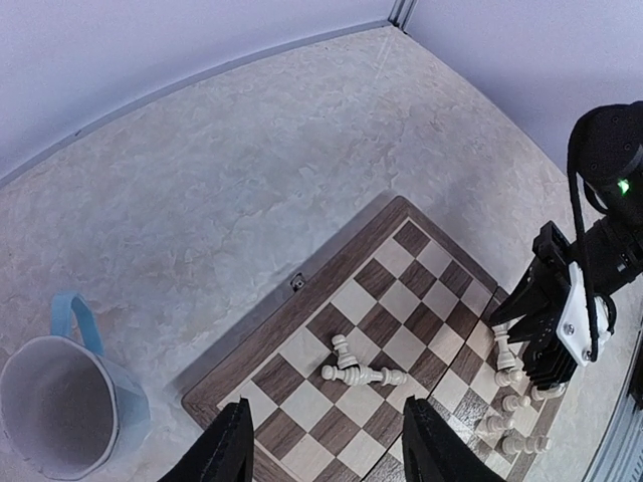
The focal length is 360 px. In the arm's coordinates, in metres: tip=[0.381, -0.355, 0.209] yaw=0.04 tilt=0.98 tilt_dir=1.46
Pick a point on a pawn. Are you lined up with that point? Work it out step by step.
Pawn: at (512, 402)
Going straight down, the gripper lands at: (277, 420)
Error right in the picture ≈ 0.215 m
Error up in the picture ≈ -0.003 m
Picture right, in the arm's axes = (cos(yaw), sin(yaw)) = (cos(0.04), sin(0.04)) = (0.999, 0.040)
Picture up, in the arm's axes = (-sin(yaw), cos(yaw)) = (-0.040, 0.999)
Move = error right · picture right + error up · picture up = 0.215 · (0.999, 0.040) + (-0.003) · (-0.040, 0.999) = (0.215, 0.006) m
Target = tip + move = (0.381, -0.355) + (0.215, 0.006) = (0.596, -0.349) m
Length of the move = √(0.215² + 0.006²) = 0.215 m
Lined up (within 0.02 m)? 0.215 ≥ 0.02, so no
